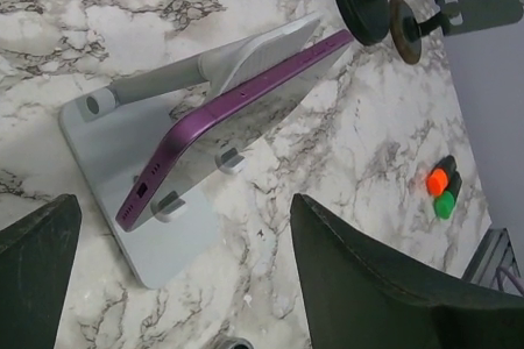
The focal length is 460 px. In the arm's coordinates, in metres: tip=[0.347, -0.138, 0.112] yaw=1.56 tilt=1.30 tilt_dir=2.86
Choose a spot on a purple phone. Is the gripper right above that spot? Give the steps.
Purple phone: at (207, 136)
Going straight down, the gripper lands at: (130, 216)
Error right in the image ≈ 0.004 m
Error up in the image ≈ 0.023 m
Image right, in the arm's axes = (cos(yaw), sin(yaw)) = (cos(1.56), sin(1.56)) = (0.011, 1.000)
Image up, in the arm's axes = (-sin(yaw), cos(yaw)) = (-1.000, 0.011)
Move = error right × image right + error up × image up = 0.004 × (0.011, 1.000) + 0.023 × (-1.000, 0.011) = (-0.023, 0.004) m
Target = tip + move = (0.347, -0.138) + (-0.023, 0.004) = (0.324, -0.134) m
Length of the move = √((-0.023)² + 0.004²) = 0.023 m
Lined up (within 0.02 m)? 0.023 ≥ 0.02, so no
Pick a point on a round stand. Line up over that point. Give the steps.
Round stand: at (366, 16)
Going straight down, the gripper lands at: (130, 216)
Error right in the image ≈ 0.325 m
Error up in the image ≈ 0.265 m
Image right, in the arm's axes = (cos(yaw), sin(yaw)) = (cos(1.56), sin(1.56)) = (0.011, 1.000)
Image up, in the arm's axes = (-sin(yaw), cos(yaw)) = (-1.000, 0.011)
Move = error right × image right + error up × image up = 0.325 × (0.011, 1.000) + 0.265 × (-1.000, 0.011) = (-0.261, 0.328) m
Target = tip + move = (0.347, -0.138) + (-0.261, 0.328) = (0.086, 0.190) m
Length of the move = √((-0.261)² + 0.328²) = 0.419 m
Lined up before moving (within 0.02 m)? 0.419 ≥ 0.02, so no
